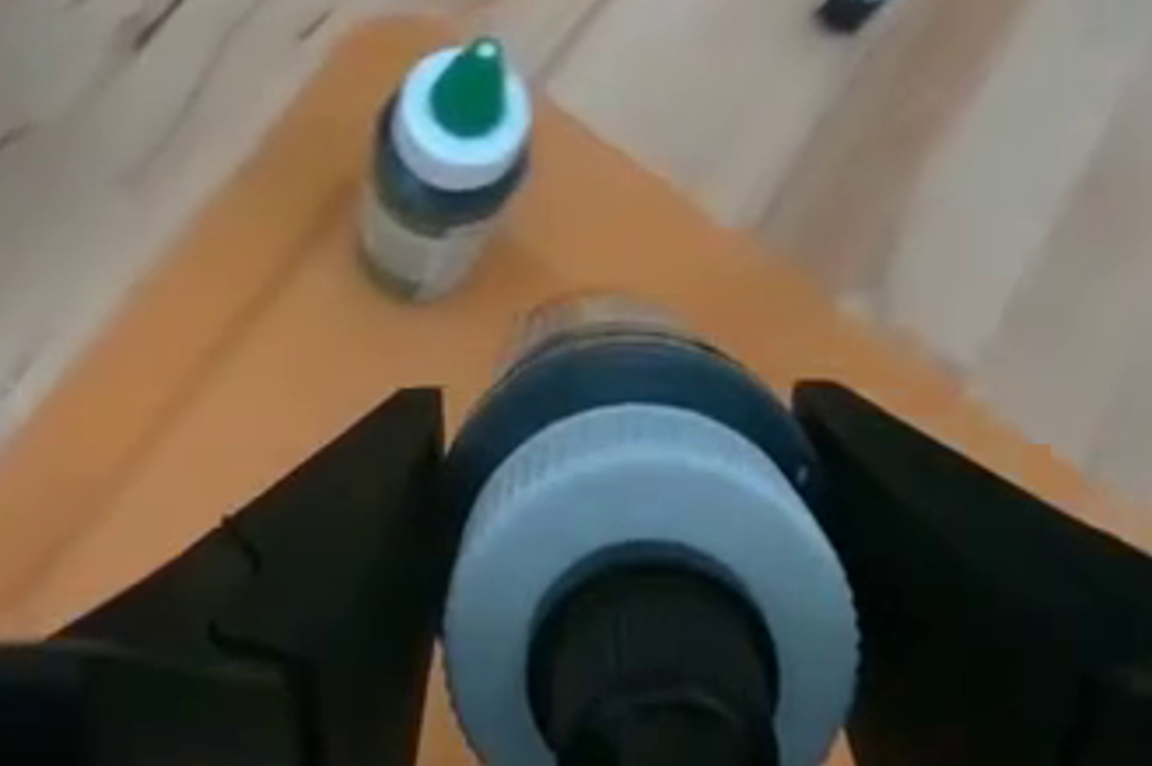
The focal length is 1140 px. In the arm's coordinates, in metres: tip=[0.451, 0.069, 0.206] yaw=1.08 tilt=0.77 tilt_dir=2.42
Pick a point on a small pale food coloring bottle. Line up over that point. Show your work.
Small pale food coloring bottle: at (649, 550)
Where the gripper would land: (630, 444)
Offset right in the image ≈ -0.008 m
Offset up in the image ≈ -0.015 m
Image right, in the arm's axes = (cos(yaw), sin(yaw)) = (cos(1.08), sin(1.08)) = (0.471, 0.882)
Image up, in the arm's axes = (-sin(yaw), cos(yaw)) = (-0.882, 0.471)
Move = offset right × image right + offset up × image up = -0.008 × (0.471, 0.882) + (-0.015) × (-0.882, 0.471) = (0.009, -0.014) m
Goal = tip + move = (0.451, 0.069) + (0.009, -0.014) = (0.460, 0.055) m
Length of the move = √(0.009² + (-0.014)²) = 0.017 m
Lined up to begin with (within 0.02 m)? 0.017 < 0.02, so yes
